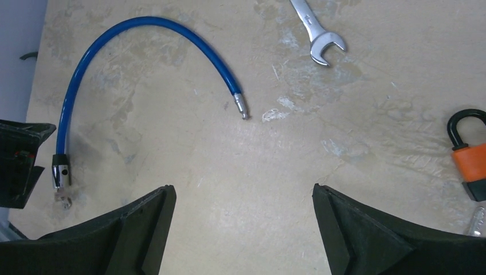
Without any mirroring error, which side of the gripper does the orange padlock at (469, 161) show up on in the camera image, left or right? right
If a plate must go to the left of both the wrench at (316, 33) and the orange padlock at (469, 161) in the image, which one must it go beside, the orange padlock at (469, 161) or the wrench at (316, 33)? the wrench
